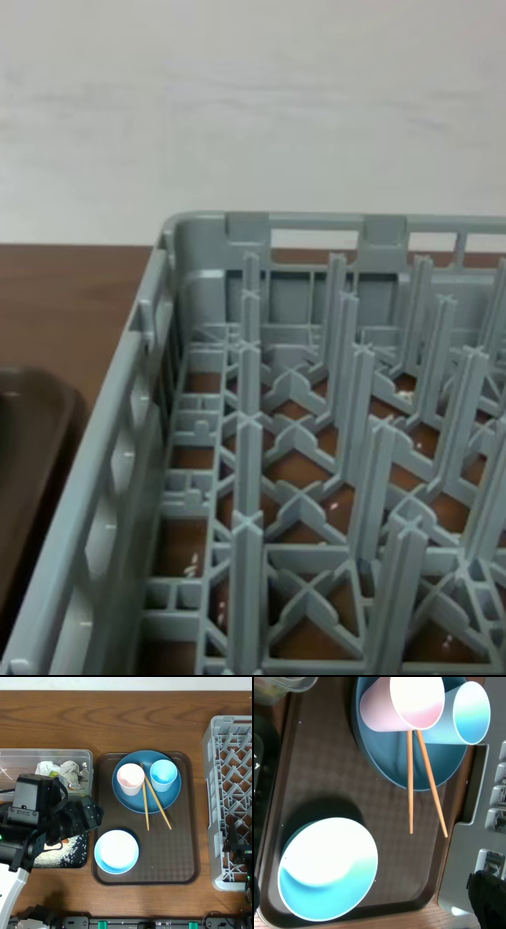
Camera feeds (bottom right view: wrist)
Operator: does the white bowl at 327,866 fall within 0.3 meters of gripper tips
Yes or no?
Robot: Yes.
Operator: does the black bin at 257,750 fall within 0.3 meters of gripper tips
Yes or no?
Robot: Yes.
